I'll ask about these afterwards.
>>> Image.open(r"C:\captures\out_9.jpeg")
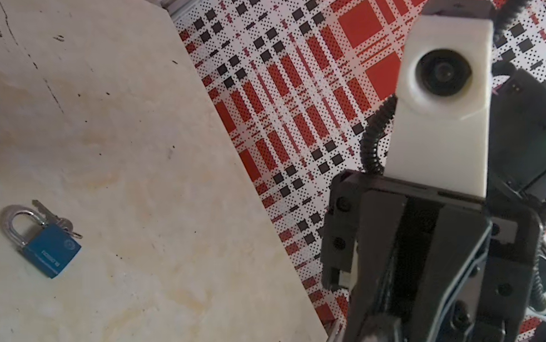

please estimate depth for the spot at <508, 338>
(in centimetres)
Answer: 16.3 cm
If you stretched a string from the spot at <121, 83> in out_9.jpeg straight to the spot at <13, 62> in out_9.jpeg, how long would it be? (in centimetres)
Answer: 14.2 cm
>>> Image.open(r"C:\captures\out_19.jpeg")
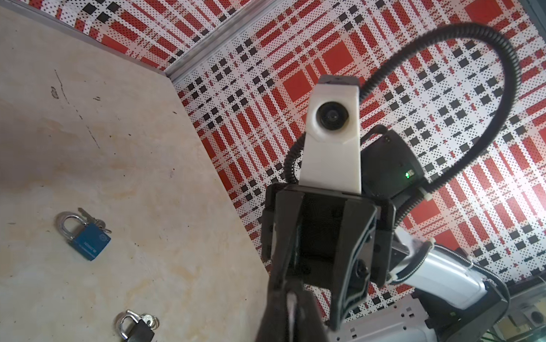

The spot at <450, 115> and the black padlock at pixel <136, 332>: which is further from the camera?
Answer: the spot at <450, 115>
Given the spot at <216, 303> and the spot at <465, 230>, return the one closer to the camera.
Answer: the spot at <216, 303>
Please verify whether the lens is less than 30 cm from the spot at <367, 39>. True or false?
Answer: false
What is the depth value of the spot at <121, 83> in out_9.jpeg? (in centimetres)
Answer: 58.5 cm
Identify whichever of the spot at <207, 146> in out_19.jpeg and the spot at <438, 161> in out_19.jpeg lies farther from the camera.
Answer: the spot at <207, 146> in out_19.jpeg
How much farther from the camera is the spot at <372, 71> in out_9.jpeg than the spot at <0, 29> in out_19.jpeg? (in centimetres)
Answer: 32.6 cm
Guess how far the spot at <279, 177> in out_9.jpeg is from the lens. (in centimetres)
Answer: 82.8 cm
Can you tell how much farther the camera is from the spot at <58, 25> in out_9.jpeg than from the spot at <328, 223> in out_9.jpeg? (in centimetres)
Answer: 34.9 cm
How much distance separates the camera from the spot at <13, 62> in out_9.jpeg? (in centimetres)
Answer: 45.7 cm
